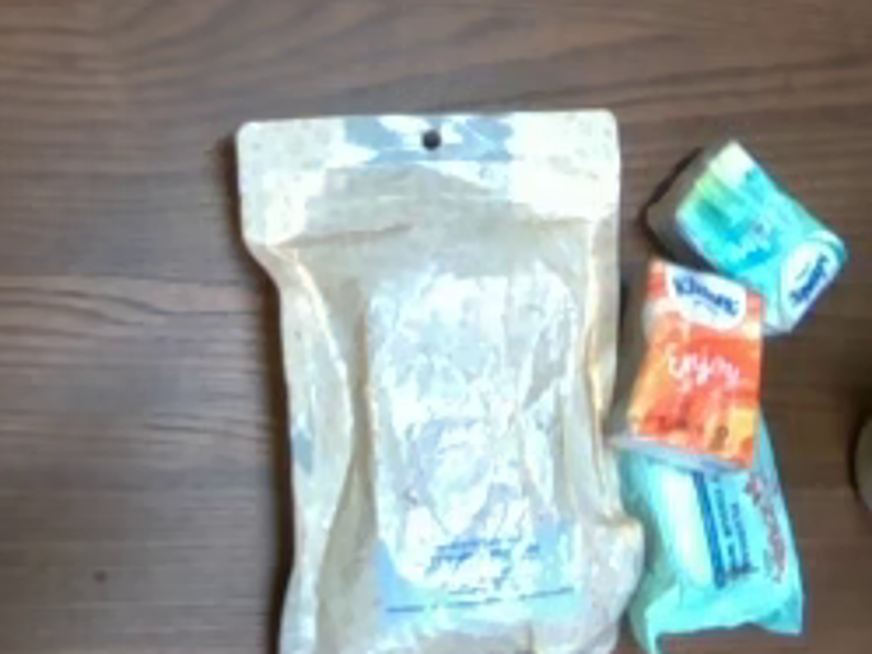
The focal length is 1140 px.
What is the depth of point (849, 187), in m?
0.534
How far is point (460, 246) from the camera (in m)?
0.446
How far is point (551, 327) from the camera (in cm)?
44.7
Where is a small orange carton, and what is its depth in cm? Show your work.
Position in the image: (691, 414)
Edge pixels: (682, 461), (714, 278)
Size in pixels = √((714 − 682)² + (461 − 278)²) = 186 px
Physical size ≈ 7.5 cm
Depth = focal length × physical size / size in pixels = 1140 × 7.5 / 186 = 46.0 cm
